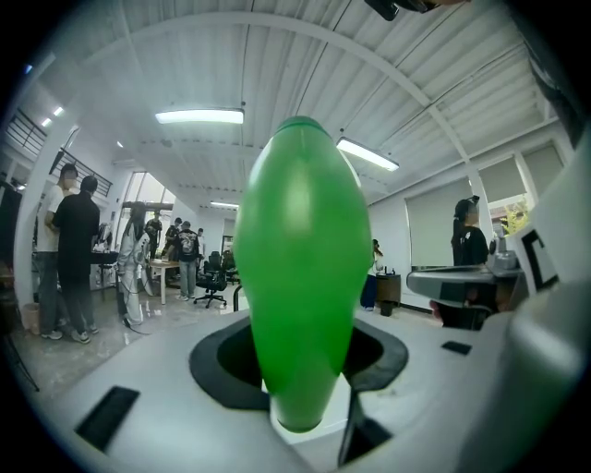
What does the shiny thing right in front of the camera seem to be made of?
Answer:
Smooth plastic, by the look of it
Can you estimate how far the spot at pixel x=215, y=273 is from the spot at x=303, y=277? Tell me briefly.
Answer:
Roughly 318 centimetres.
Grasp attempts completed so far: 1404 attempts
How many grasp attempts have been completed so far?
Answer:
So far, 1404 grasp attempts have been completed.
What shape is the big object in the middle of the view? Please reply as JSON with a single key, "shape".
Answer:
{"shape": "rounded and elongated, narrowing toward the bottom"}
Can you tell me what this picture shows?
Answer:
A wide, fisheye view of a bright indoor workspace shows a glossy green object close to the camera, with several people standing around in the background.
